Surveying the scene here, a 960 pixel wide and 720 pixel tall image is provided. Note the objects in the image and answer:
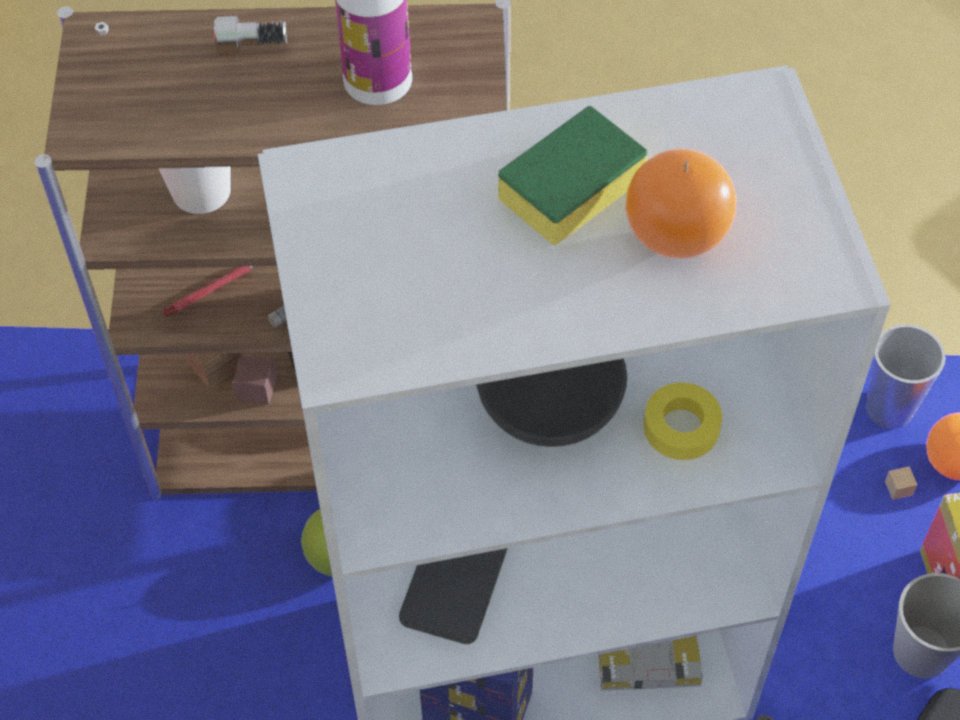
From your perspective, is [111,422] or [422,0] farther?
[422,0]

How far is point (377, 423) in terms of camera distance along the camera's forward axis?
4.516ft

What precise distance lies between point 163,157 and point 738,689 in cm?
79.7

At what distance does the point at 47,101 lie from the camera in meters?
3.24

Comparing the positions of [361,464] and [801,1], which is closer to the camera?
[361,464]

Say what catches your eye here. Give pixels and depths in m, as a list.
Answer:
- pen (205, 290): 1.683 m

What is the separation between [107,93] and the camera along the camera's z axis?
1.46 m

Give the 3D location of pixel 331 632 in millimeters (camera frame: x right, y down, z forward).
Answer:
(-155, 284, 1810)

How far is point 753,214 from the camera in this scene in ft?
3.88

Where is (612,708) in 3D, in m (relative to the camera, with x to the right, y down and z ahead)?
(0.134, 0.352, 1.754)

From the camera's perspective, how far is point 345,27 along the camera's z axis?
1.39m

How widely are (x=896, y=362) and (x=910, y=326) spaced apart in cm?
6.2

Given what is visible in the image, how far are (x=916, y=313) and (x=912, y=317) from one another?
11 millimetres

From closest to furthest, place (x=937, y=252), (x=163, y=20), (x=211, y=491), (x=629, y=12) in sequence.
(x=163, y=20), (x=211, y=491), (x=937, y=252), (x=629, y=12)

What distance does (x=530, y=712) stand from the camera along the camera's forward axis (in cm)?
175.2

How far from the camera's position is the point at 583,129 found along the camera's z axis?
1186mm

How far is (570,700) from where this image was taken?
1.76 metres

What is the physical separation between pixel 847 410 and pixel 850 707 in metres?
0.61
